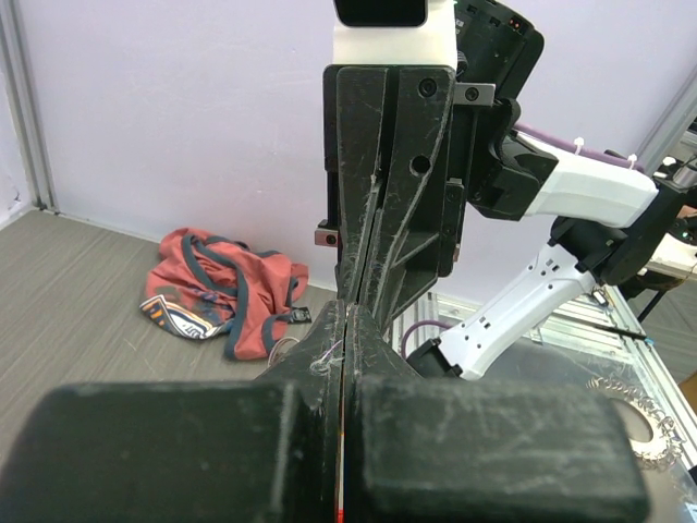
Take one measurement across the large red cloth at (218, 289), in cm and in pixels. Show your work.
Actual size ~ 23.1 cm
Endpoints: (159, 264), (288, 320)
Apparent size = sqrt((288 - 159)**2 + (320 - 264)**2) = 141 px
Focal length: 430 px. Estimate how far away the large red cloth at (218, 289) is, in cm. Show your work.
Distance from the camera = focal length * actual size / apparent size = 430 * 23.1 / 141 = 70.4 cm
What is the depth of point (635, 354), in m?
0.889
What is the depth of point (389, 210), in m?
0.174
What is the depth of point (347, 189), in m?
0.180
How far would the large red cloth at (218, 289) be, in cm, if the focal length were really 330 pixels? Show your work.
Distance from the camera = focal length * actual size / apparent size = 330 * 23.1 / 141 = 54.1 cm
